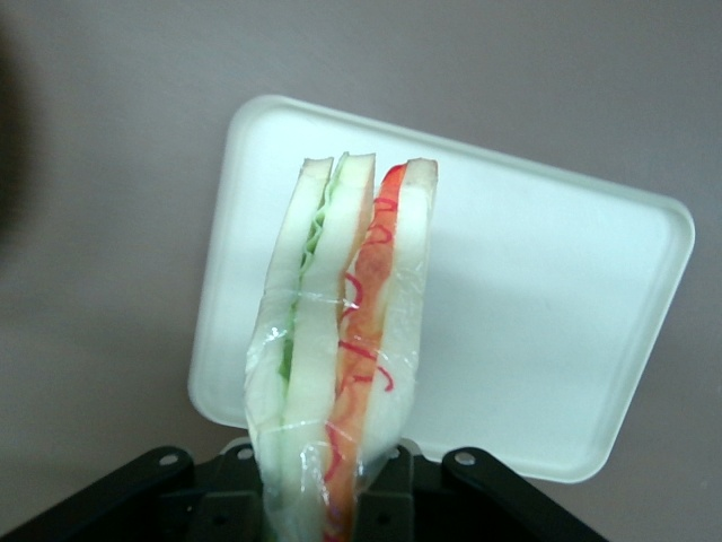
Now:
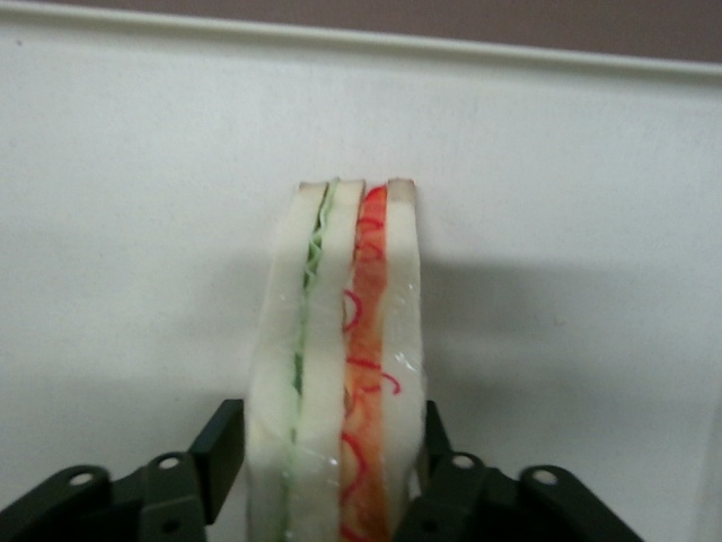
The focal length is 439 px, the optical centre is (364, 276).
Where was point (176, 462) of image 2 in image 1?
on the gripper
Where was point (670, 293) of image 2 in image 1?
[609, 303]
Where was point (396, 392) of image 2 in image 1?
moved
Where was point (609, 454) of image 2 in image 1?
[565, 381]
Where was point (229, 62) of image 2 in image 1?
[422, 154]
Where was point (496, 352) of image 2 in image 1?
[519, 319]
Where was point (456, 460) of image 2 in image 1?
on the gripper
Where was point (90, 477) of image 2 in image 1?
on the gripper
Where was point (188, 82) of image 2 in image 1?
[399, 160]
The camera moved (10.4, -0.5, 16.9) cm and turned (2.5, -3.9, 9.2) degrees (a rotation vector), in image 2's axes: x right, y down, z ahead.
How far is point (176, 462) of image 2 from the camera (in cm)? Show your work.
Same point in image 1: it moves with the camera, so can't triangulate
Estimated depth ≈ 11.2 cm
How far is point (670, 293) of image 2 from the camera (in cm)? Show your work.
Same point in image 1: (609, 303)
Lens distortion: small
Corrected for the turn = (609, 303) rotated by (-2.5, 3.9, -9.2) degrees = (653, 280)
Shift in x = 653 - 670 = -17 px
Pixels from centre = 653 - 364 = 289 px
Depth = (focal length · move right - pixels from centre · move ahead) / shift = (439 · 10.4 - 289 · 16.9) / (-17) = (4565.6 - 4884.1) / (-17) = -318.5 / (-17) = 18.7 cm
